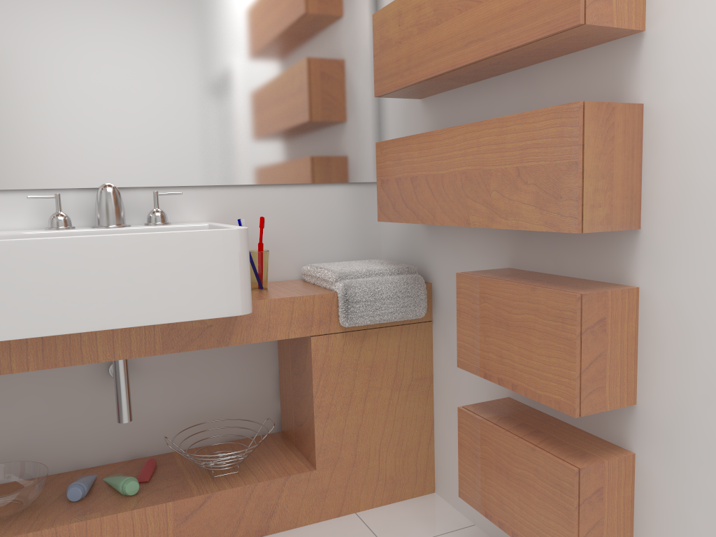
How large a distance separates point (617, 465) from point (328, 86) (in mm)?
1502

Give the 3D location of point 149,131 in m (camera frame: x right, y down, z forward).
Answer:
(-0.65, -0.43, 1.93)

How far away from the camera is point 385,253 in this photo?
89.8 inches

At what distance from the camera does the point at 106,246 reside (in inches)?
55.5

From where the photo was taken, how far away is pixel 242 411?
84.5 inches

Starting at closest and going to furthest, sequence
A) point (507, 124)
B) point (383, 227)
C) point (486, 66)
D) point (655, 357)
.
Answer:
point (655, 357)
point (507, 124)
point (486, 66)
point (383, 227)

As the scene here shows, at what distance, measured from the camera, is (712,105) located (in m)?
1.08

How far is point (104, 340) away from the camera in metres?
1.60

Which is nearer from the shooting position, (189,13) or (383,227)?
(189,13)

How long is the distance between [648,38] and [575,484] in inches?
34.5

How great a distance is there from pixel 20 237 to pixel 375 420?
1159 mm

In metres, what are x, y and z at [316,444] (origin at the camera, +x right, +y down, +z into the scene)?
(-0.13, 0.53, 1.88)

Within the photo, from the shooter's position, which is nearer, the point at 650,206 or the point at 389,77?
the point at 650,206

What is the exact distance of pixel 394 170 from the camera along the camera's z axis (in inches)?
71.7

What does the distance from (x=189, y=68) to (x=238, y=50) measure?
0.17 m

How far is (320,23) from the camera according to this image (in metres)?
2.12

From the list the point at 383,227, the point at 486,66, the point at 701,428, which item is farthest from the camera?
the point at 383,227

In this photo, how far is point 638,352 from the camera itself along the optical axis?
4.14ft

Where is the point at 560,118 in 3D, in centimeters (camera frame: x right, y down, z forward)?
(39, -29, 119)

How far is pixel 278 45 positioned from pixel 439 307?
40.1 inches

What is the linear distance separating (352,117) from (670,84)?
4.03 feet

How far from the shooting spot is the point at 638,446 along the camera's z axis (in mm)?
1281

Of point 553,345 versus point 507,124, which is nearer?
point 553,345
